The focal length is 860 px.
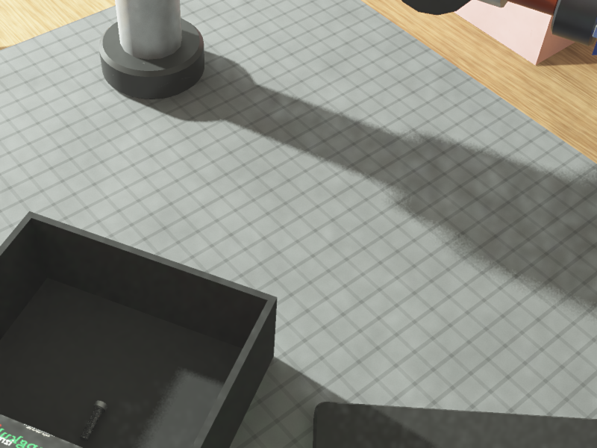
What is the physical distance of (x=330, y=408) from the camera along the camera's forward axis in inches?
24.24

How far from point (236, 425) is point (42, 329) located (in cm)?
17.3

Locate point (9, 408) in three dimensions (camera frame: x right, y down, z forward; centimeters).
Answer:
(-20.6, 13.1, 61.2)

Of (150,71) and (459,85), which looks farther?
(459,85)

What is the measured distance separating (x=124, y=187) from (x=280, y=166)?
142 millimetres

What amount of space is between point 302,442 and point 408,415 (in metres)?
0.078

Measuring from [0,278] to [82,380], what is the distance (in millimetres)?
95

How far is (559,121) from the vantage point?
6.818 feet

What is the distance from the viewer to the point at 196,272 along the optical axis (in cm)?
61.2

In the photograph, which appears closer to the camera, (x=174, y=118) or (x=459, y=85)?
(x=174, y=118)

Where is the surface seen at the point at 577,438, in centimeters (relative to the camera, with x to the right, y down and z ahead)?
(19.8, 15.2, 61.0)

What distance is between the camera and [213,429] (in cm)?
54.1

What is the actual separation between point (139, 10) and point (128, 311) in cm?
29.0

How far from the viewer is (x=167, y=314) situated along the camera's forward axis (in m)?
0.662

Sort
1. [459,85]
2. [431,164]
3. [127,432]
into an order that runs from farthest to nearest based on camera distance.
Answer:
[459,85] > [431,164] > [127,432]

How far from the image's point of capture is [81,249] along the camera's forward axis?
64.2 centimetres

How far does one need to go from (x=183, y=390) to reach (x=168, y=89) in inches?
12.98

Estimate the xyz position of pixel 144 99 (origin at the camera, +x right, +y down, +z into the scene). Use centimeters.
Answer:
(-15.2, -12.2, 84.5)

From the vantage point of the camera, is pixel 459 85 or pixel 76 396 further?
pixel 459 85

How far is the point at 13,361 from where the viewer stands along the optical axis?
63.8cm

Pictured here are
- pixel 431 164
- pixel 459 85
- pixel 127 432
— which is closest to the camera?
pixel 127 432

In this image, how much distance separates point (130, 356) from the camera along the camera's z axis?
0.646m

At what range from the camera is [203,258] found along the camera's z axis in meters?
0.716
